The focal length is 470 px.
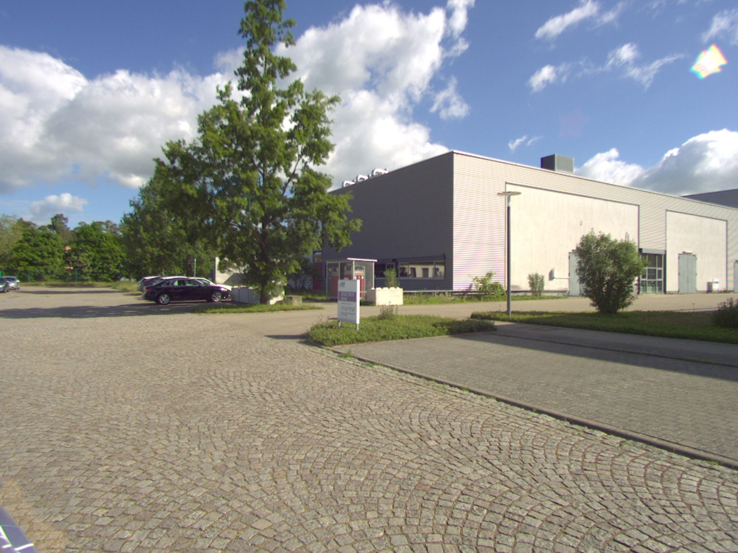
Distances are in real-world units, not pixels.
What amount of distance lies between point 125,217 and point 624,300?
40.4 m

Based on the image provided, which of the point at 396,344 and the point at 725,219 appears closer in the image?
the point at 396,344

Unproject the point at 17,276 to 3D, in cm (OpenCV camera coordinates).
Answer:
(-5995, 3, 7770)

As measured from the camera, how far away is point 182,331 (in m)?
12.2

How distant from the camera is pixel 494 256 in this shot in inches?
1170

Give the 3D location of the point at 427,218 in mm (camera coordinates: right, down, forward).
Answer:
(3701, -3591, 29573)

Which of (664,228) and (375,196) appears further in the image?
(664,228)

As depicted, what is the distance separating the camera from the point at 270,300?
74.2 ft

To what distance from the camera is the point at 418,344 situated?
30.4ft

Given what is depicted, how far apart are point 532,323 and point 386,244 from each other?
808 inches

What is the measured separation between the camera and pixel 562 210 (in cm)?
3360

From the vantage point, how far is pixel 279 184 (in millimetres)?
18274

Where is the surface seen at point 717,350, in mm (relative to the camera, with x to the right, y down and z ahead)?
(6082, 1250, 8329)

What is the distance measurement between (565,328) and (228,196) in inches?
537

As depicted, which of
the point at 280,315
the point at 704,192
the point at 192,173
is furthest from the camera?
the point at 704,192

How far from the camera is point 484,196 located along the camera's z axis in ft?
96.5

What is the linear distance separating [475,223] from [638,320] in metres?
16.7

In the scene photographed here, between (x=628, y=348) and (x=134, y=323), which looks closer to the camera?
(x=628, y=348)

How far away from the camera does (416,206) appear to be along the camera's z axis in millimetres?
30430

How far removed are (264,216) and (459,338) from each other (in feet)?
41.6

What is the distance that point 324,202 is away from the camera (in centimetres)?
2130

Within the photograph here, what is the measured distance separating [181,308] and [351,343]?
1492 centimetres

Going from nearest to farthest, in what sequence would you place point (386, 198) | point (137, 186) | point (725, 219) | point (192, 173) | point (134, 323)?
point (134, 323)
point (192, 173)
point (386, 198)
point (137, 186)
point (725, 219)
